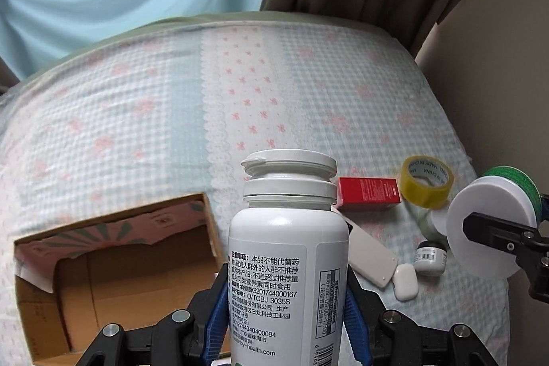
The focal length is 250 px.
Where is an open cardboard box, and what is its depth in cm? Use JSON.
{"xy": [127, 271], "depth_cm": 27.9}
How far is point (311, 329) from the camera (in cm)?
8.4
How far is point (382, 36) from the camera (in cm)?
57.3
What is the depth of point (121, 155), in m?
0.33
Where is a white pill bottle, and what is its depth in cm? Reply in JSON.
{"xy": [287, 283], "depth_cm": 8.3}
